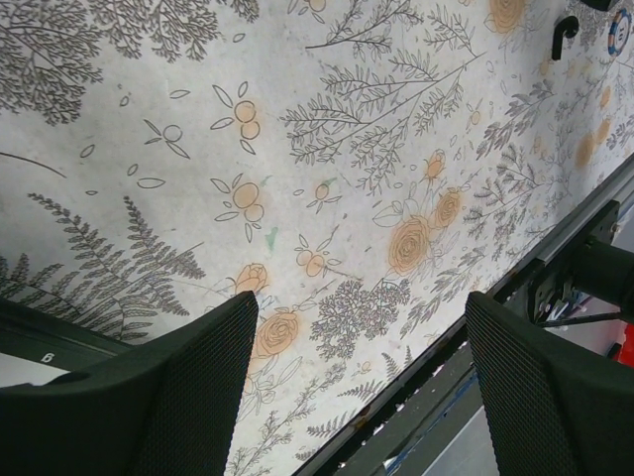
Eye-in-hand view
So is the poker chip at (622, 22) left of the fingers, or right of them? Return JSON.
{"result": "right"}
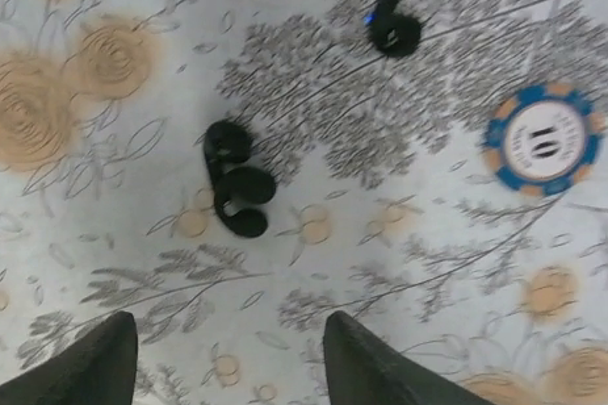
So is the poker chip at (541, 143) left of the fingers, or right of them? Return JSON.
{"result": "right"}
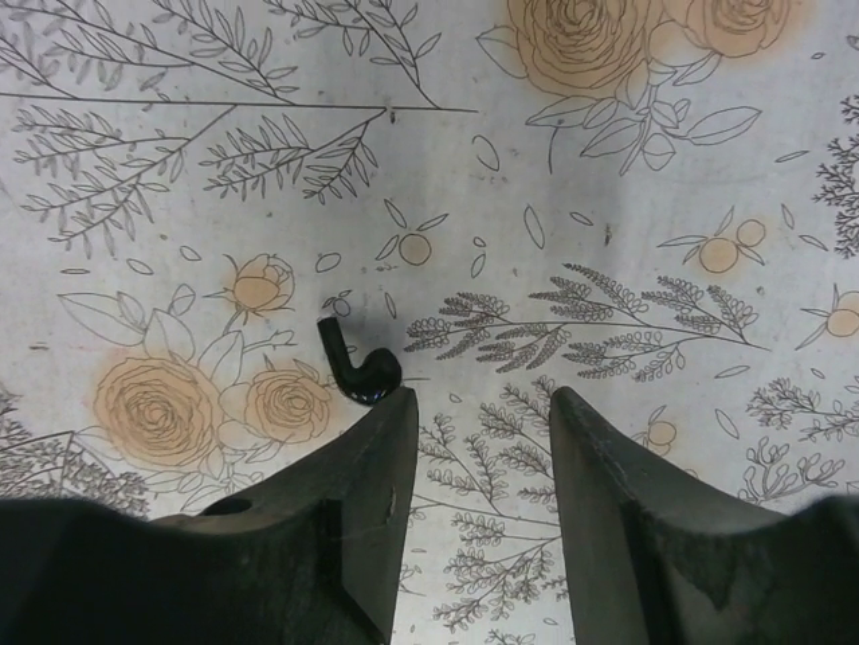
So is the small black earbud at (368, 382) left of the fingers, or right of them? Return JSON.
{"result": "left"}
